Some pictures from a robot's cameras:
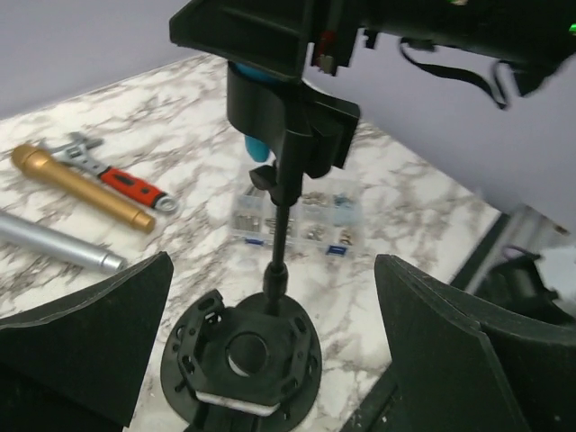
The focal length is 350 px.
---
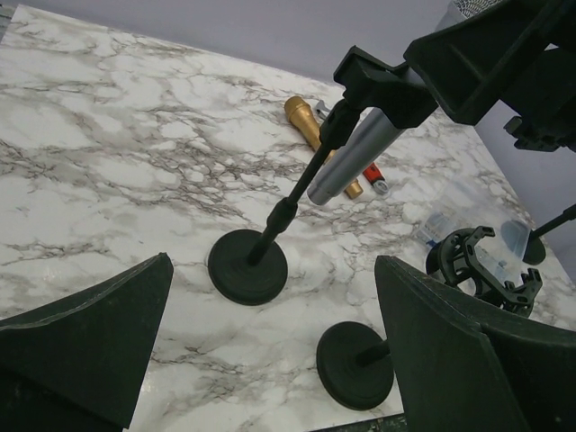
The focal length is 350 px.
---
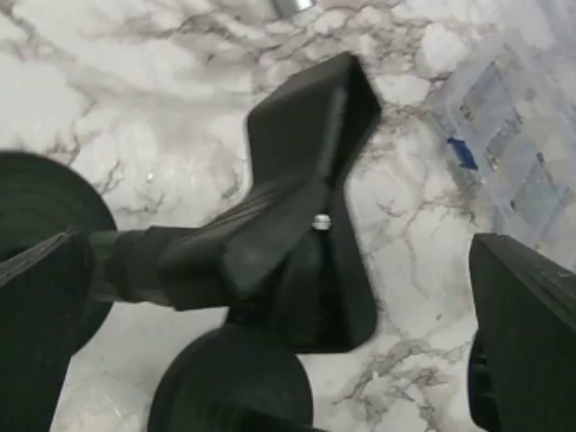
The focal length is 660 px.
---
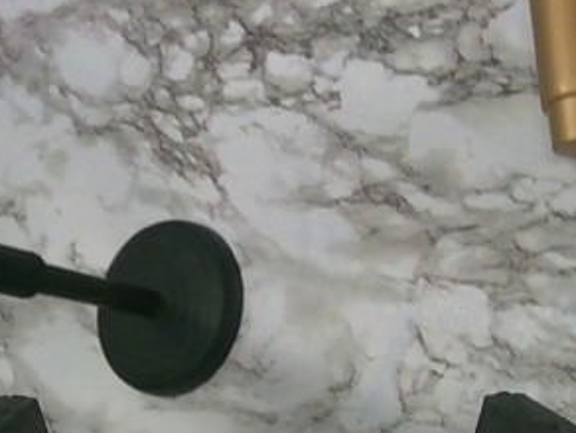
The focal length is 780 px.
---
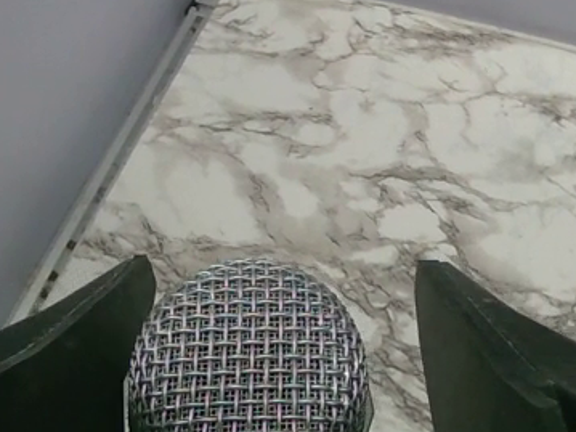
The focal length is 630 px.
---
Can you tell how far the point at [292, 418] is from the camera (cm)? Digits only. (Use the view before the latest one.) 41.6
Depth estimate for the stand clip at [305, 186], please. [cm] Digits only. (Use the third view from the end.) 16.3
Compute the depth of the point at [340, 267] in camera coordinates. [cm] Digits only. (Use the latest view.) 53.1
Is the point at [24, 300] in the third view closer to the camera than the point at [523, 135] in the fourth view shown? yes
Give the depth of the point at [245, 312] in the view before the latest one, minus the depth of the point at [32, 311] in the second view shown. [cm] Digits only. 36.6
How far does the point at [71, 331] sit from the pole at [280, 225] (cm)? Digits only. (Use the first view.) 20.2
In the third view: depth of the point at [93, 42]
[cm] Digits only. 35.7
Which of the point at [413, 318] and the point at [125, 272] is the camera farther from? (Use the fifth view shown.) point at [413, 318]
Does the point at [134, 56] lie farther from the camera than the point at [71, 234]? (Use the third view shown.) yes
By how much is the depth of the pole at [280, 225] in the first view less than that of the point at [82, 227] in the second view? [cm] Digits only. 15.1
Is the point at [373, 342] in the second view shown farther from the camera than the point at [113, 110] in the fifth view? no
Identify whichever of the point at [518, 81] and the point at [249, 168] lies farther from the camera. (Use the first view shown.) point at [249, 168]
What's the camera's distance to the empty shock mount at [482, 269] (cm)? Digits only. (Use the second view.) 33.0
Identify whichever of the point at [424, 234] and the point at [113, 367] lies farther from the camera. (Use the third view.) point at [424, 234]
